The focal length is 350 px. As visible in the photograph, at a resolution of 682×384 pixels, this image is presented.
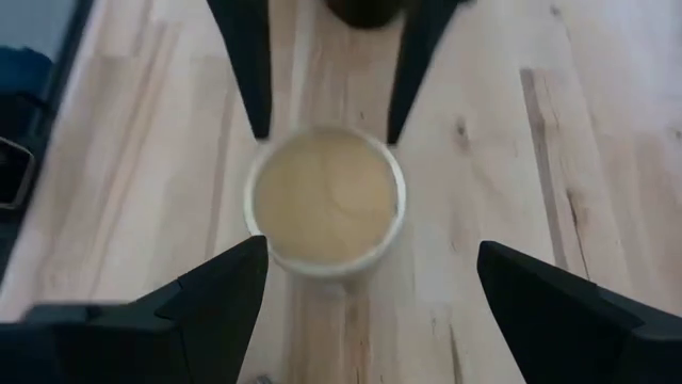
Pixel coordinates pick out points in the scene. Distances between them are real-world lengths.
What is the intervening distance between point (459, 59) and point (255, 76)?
197mm

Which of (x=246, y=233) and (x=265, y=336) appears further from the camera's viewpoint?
(x=246, y=233)

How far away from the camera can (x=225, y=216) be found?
23.7 cm

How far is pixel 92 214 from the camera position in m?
0.241

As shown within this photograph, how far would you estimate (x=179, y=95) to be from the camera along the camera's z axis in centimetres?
27.2

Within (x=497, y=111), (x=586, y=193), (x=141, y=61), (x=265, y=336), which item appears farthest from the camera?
(x=141, y=61)

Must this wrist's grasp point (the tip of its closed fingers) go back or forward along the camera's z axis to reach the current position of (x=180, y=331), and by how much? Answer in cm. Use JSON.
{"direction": "back", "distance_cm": 5.0}

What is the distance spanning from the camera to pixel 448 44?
27.8 cm

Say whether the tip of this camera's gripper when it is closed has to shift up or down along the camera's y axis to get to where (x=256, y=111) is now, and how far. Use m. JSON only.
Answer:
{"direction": "up", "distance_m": 0.052}

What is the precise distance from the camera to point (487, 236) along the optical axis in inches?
8.86

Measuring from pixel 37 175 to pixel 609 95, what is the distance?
428 millimetres

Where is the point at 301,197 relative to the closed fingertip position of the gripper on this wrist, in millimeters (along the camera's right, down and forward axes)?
(-25, -17, 14)

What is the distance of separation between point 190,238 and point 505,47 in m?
0.279

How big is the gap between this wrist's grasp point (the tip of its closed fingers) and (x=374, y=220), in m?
0.013

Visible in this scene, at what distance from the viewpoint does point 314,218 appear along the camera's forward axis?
4.75 inches

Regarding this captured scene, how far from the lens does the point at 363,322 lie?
211mm

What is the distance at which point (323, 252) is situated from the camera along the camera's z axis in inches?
4.56

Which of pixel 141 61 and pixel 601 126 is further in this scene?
pixel 141 61

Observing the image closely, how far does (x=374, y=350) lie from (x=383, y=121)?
156mm

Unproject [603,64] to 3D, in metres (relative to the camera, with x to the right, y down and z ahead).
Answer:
(0.203, -0.101, 0.265)

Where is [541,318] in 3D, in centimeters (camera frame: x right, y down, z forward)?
(4.5, 2.8, 7.8)

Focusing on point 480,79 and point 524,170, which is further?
point 480,79

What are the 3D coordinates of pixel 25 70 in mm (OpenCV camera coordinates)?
(-264, -102, 285)

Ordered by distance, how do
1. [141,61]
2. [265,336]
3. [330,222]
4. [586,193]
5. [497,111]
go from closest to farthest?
[330,222], [265,336], [586,193], [497,111], [141,61]

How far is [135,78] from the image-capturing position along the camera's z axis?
279mm

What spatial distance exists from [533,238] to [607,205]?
5.8 centimetres

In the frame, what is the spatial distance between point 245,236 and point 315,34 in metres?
0.175
